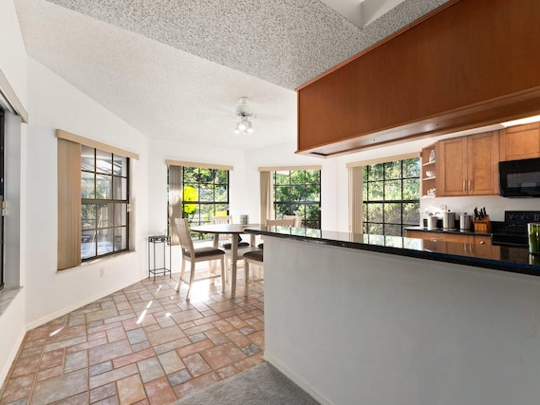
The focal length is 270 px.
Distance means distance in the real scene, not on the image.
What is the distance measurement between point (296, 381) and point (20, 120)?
3.03 m

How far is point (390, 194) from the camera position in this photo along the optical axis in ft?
15.0

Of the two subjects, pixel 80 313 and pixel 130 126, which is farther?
pixel 130 126

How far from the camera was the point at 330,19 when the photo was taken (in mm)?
1361

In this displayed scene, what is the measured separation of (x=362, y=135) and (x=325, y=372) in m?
1.41

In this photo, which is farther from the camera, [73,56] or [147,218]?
[147,218]

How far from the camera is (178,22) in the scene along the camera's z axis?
1415 mm

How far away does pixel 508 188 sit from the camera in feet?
10.3

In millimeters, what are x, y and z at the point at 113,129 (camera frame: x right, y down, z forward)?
(-2178, -1016, 3743)

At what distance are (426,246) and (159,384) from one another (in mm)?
1848

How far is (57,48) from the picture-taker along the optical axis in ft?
7.44

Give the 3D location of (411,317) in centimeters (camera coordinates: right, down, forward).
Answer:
(62, 51, 122)

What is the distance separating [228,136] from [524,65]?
4.17 m

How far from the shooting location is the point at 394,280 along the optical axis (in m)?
1.30

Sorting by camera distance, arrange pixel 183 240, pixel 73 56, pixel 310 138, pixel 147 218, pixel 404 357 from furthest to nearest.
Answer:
1. pixel 147 218
2. pixel 183 240
3. pixel 73 56
4. pixel 310 138
5. pixel 404 357

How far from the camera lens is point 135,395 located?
66.8 inches

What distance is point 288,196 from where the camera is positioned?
5.73 m

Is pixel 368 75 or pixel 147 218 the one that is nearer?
pixel 368 75

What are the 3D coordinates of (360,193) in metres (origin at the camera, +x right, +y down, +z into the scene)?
(1.60, -0.15, 4.89)

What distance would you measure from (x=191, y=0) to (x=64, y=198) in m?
2.64

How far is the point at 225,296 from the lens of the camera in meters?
3.57

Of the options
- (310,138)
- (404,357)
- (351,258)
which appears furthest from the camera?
(310,138)

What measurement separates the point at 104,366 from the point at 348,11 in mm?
2759
